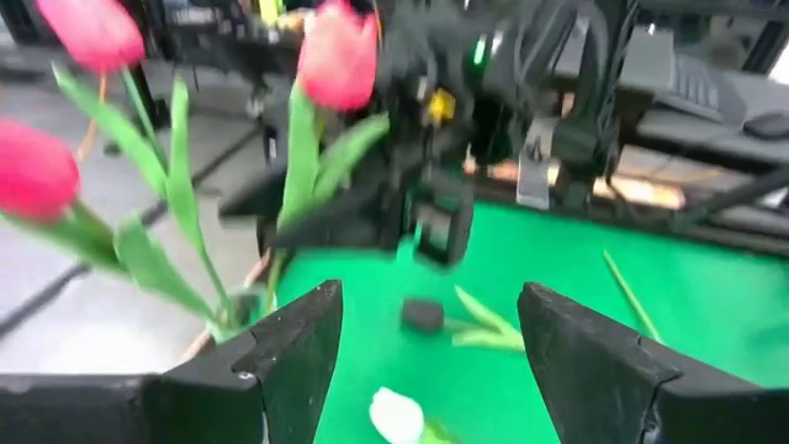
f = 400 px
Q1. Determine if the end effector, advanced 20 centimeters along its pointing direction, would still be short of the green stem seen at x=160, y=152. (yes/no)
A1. No

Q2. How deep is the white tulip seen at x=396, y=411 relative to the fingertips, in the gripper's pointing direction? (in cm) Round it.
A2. Roughly 18 centimeters

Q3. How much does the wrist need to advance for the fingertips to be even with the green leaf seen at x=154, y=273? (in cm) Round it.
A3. Roughly 6 centimeters

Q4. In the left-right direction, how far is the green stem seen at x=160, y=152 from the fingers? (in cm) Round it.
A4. Left by 16 centimeters

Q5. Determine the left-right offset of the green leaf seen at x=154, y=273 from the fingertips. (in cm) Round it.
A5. Left by 12 centimeters

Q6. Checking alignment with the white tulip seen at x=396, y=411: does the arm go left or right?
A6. Left

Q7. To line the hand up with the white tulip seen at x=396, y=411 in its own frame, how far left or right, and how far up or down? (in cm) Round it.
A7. Left by 1 centimeter, down by 22 centimeters

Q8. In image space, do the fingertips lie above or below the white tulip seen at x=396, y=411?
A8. Above

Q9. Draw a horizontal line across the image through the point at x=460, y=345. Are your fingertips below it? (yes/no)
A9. No

